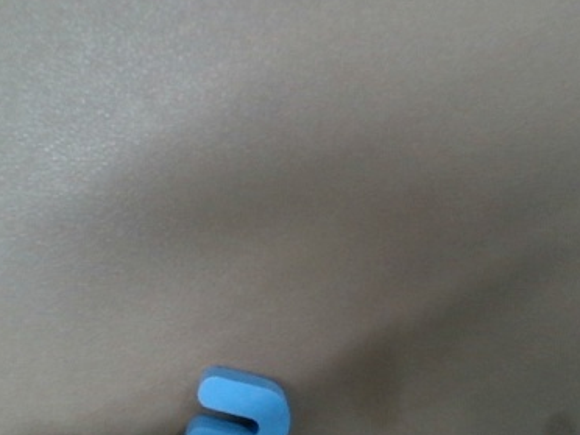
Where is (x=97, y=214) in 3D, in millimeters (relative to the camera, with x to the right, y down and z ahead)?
(-47, -1, 145)

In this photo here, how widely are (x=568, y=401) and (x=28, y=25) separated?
16.5cm

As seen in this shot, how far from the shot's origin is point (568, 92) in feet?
0.492

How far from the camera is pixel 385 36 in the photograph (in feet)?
0.476

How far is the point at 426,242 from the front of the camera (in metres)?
0.151

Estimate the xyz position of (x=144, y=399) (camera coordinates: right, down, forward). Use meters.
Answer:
(-0.037, 0.046, 0.151)

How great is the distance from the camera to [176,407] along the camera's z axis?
15.1 centimetres

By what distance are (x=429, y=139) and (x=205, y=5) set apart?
62 mm

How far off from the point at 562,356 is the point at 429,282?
41mm

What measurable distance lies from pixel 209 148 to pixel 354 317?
0.181 feet

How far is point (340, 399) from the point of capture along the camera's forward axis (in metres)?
0.154

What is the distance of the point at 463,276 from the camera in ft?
0.502

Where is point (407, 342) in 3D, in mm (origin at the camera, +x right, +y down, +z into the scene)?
(30, 32, 154)

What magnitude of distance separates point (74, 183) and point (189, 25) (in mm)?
46

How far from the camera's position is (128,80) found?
0.143m

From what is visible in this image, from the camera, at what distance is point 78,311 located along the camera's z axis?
0.483 ft

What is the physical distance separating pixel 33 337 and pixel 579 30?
153 mm

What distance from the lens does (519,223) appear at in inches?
6.00
